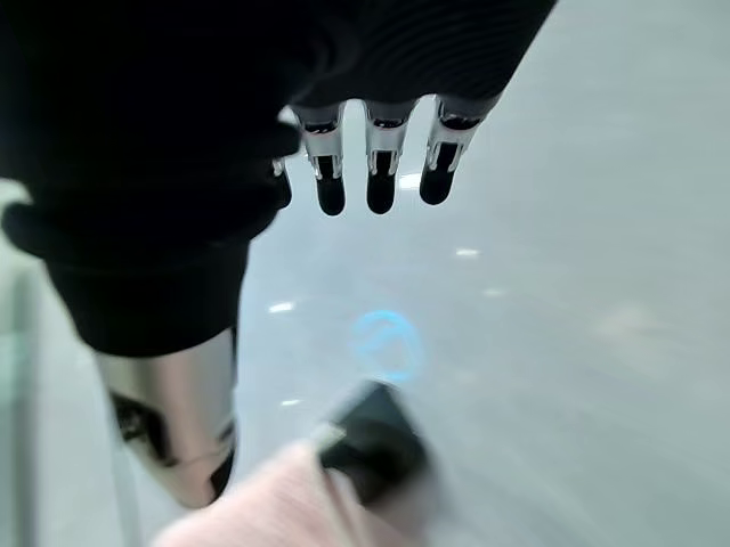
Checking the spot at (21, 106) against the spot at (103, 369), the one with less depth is the spot at (21, 106).
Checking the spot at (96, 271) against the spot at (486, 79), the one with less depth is the spot at (96, 271).
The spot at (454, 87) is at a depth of 8.2 cm.
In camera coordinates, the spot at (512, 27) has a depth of 7.0 cm.
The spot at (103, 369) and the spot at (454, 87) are 9.3 cm apart.
